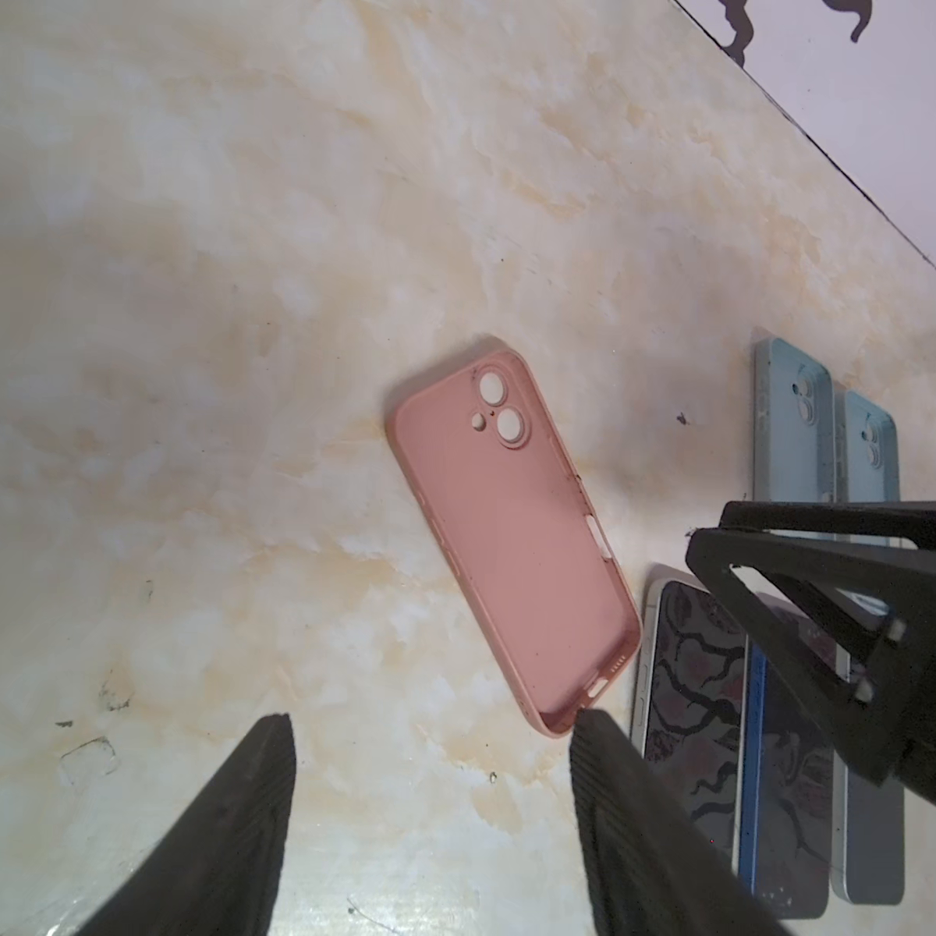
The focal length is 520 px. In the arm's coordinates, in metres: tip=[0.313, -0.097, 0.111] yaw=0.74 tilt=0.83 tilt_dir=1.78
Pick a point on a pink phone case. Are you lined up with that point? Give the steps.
Pink phone case: pixel (502, 498)
Where the gripper would land if lowered vertically: (289, 665)
Error right in the image: about 0.092 m
Error up in the image: about 0.059 m
Image right, in the arm's axes = (cos(yaw), sin(yaw)) = (cos(0.74), sin(0.74)) = (0.738, 0.674)
Image up, in the arm's axes = (-sin(yaw), cos(yaw)) = (-0.674, 0.738)
Move = error right * image right + error up * image up = 0.092 * (0.738, 0.674) + 0.059 * (-0.674, 0.738) = (0.028, 0.106) m
Target = tip + move = (0.313, -0.097) + (0.028, 0.106) = (0.341, 0.009) m
Length of the move = sqrt(0.028^2 + 0.106^2) = 0.110 m
Lined up (within 0.02 m)? 0.110 >= 0.02, so no
